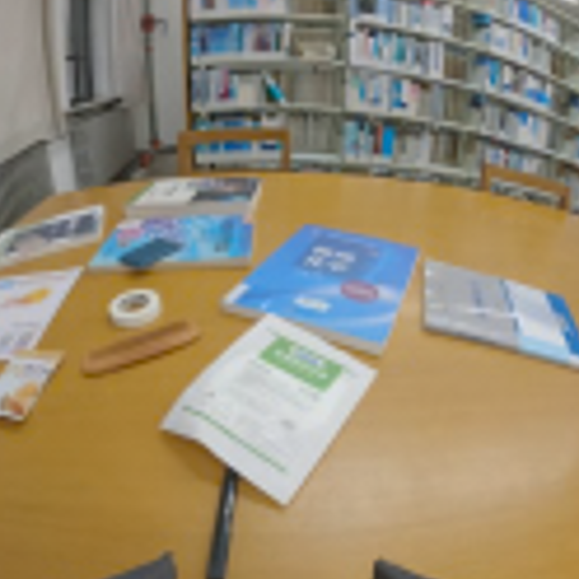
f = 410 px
- Which is farther out, the spot at pixel [268, 49] or the broad round wooden tabletop located at [515, 459]? Tell me briefly.
- The spot at pixel [268, 49], it's more distant.
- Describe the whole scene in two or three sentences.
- A broad wooden table is scattered with books, packets, a white roll of tape and a brown comb, with a white packet bearing a green label near the front. Dark gripper tips show at the bottom edge, along with a thin black object partly under the packet. Behind the table are wooden chairs and tall shelves filled with books.
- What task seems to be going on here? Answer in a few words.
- Possibly handling a white packet
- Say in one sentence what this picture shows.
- A wooden table in a library-like room holds several books, a white packet with a green label, a roll of tape and a brown comb.
